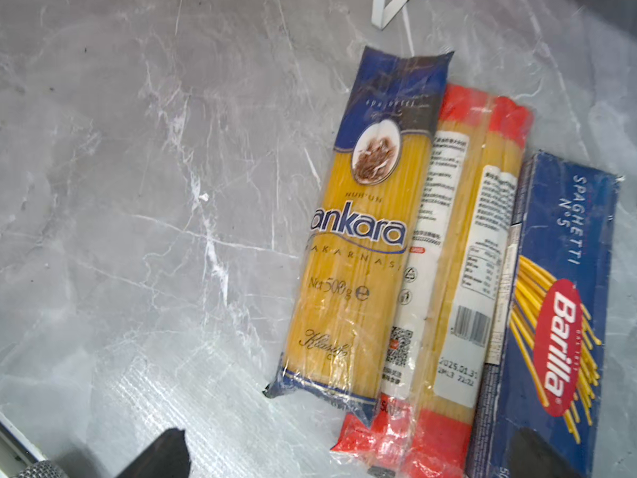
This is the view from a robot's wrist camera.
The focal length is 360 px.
Please say which is closer to the gripper's fingertips: the Ankara pack at (358, 242) or the red-ended pack at (463, 242). -> the Ankara pack
Across the image, toward the red-ended pack at (463, 242), which way does the Barilla box at (563, 292) need to go? Left or right? -> left
